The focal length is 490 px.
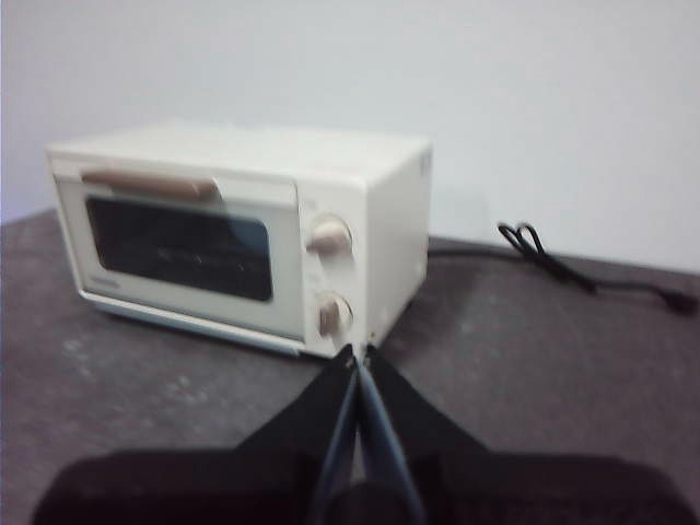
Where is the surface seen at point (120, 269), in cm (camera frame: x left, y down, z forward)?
(26.0, 1.0, 54.1)

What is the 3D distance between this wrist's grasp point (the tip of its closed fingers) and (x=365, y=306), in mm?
302

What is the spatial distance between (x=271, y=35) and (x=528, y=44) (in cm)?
38.9

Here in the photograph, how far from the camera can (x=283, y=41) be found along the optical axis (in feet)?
2.559

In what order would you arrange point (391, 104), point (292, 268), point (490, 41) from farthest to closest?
point (391, 104) → point (490, 41) → point (292, 268)

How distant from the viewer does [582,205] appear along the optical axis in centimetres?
72.5

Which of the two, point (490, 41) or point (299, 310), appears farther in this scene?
point (490, 41)

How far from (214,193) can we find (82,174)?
13.9 centimetres

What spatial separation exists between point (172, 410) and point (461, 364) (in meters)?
0.280

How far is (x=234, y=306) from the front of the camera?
0.498 metres

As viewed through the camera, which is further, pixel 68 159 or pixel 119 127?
pixel 119 127

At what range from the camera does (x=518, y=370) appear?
0.498 metres

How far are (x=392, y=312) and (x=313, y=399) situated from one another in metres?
0.424

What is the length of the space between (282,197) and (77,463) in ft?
0.869

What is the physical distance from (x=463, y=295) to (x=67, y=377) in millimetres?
453

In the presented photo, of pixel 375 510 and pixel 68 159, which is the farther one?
pixel 68 159

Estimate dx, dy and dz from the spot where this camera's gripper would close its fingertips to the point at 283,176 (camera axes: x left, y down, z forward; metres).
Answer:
(0.062, -0.096, 0.276)

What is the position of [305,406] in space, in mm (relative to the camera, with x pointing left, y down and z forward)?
(10, 28, 94)

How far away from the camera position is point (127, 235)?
0.516 metres

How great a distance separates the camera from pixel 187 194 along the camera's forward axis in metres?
0.429

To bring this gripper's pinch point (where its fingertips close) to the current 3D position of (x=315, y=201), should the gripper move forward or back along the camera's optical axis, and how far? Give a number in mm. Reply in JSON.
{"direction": "forward", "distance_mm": 273}

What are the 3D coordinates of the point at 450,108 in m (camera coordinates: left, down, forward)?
(-0.136, -0.226, 0.734)

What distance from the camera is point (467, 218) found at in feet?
2.605

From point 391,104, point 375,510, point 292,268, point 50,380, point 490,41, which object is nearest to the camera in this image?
point 375,510

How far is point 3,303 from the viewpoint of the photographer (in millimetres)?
616

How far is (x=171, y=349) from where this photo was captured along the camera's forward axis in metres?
0.528

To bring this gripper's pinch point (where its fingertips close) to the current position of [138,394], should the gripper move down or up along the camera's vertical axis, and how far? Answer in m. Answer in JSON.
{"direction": "down", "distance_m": 0.099}
